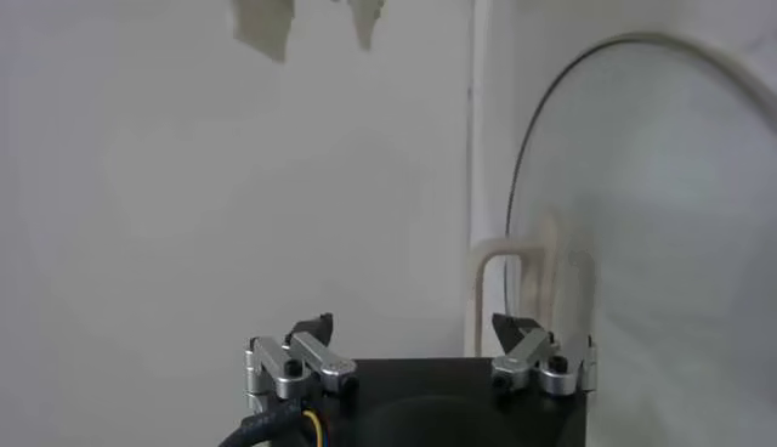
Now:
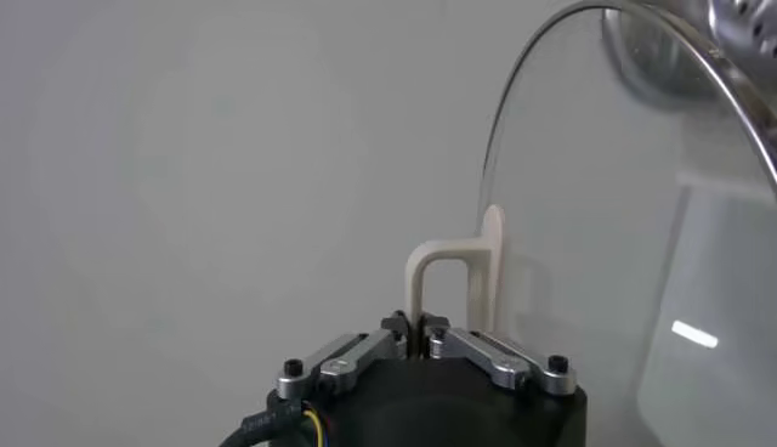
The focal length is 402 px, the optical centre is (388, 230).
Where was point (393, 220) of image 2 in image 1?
[208, 183]
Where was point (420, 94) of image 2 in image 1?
[211, 63]
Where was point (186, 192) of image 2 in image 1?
[13, 179]
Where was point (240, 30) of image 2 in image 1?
[35, 20]
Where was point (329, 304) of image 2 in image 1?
[164, 270]
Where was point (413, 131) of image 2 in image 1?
[211, 98]
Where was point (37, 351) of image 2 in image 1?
out of view
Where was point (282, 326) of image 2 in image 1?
[124, 297]
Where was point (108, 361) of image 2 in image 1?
out of view
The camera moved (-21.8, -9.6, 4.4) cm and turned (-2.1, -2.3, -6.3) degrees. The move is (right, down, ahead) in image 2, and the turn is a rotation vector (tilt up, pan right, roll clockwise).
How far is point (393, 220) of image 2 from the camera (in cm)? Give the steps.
Match in image 1: (208, 183)
Lens distortion: small
Corrected for the turn = (208, 183) rotated by (2.1, 2.3, 6.3) degrees = (233, 151)
Disparity in x = 233 − 393 = -160 px
Pixels from centre = 233 − 388 = -155 px
Depth = (focal length × move right − pixels from centre × move ahead) / disparity = (402 × (-21.8) − (-155) × 4.4) / (-160) = (-8763.6 − (-682)) / (-160) = -8081.6 / (-160) = 50.5 cm
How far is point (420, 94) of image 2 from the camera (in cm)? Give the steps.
Match in image 1: (211, 63)
Lens distortion: small
Corrected for the turn = (211, 63) rotated by (2.1, 2.3, 6.3) degrees = (247, 31)
Disparity in x = 247 − 420 = -173 px
Pixels from centre = 247 − 388 = -141 px
Depth = (focal length × move right − pixels from centre × move ahead) / disparity = (402 × (-21.8) − (-141) × 4.4) / (-173) = (-8763.6 − (-620.4)) / (-173) = -8143.2 / (-173) = 47.1 cm
